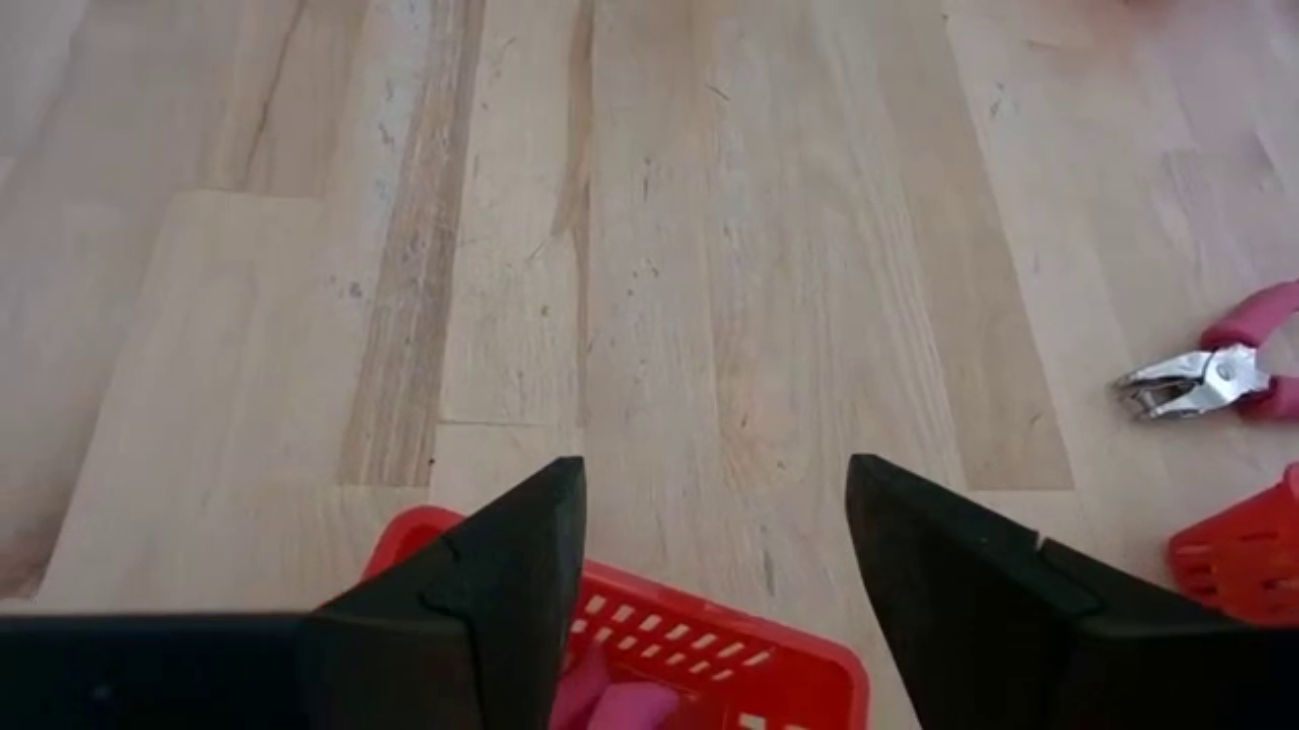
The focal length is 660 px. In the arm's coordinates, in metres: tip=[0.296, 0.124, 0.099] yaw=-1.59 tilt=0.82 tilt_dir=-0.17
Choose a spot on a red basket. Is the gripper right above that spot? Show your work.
Red basket: at (760, 676)
Spot straight below the gripper: (631, 572)
Offset right in the image ≈ 0.029 m
Offset up in the image ≈ -0.028 m
Image right, in the arm's axes = (cos(yaw), sin(yaw)) = (cos(-1.59), sin(-1.59)) = (-0.019, -1.000)
Image up, in the arm's axes = (-sin(yaw), cos(yaw)) = (1.000, -0.019)
Move = offset right * image right + offset up * image up = 0.029 * (-0.019, -1.000) + (-0.028) * (1.000, -0.019) = (-0.029, -0.028) m
New position = tip + move = (0.296, 0.124) + (-0.029, -0.028) = (0.267, 0.096) m
Distance to move = sqrt((-0.029)^2 + (-0.028)^2) = 0.040 m
Lined up (within 0.02 m)? 0.040 >= 0.02, so no
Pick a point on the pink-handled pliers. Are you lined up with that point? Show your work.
Pink-handled pliers: at (1210, 378)
Spot straight below the gripper: (631, 572)
Offset right in the image ≈ 0.233 m
Offset up in the image ≈ 0.080 m
Image right, in the arm's axes = (cos(yaw), sin(yaw)) = (cos(-1.59), sin(-1.59)) = (-0.019, -1.000)
Image up, in the arm's axes = (-sin(yaw), cos(yaw)) = (1.000, -0.019)
Move = offset right * image right + offset up * image up = 0.233 * (-0.019, -1.000) + 0.080 * (1.000, -0.019) = (0.076, -0.235) m
New position = tip + move = (0.296, 0.124) + (0.076, -0.235) = (0.372, -0.111) m
Distance to move = sqrt(0.076^2 + (-0.235)^2) = 0.247 m
Lined up (within 0.02 m)? 0.247 >= 0.02, so no
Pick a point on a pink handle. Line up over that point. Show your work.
Pink handle: at (1261, 313)
Spot straight below the gripper: (631, 572)
Offset right in the image ≈ 0.271 m
Offset up in the image ≈ 0.114 m
Image right, in the arm's axes = (cos(yaw), sin(yaw)) = (cos(-1.59), sin(-1.59)) = (-0.019, -1.000)
Image up, in the arm's axes = (-sin(yaw), cos(yaw)) = (1.000, -0.019)
Move = offset right * image right + offset up * image up = 0.271 * (-0.019, -1.000) + 0.114 * (1.000, -0.019) = (0.109, -0.273) m
New position = tip + move = (0.296, 0.124) + (0.109, -0.273) = (0.405, -0.149) m
Distance to move = sqrt(0.109^2 + (-0.273)^2) = 0.294 m
Lined up to begin with (within 0.02 m)? 0.294 >= 0.02, so no
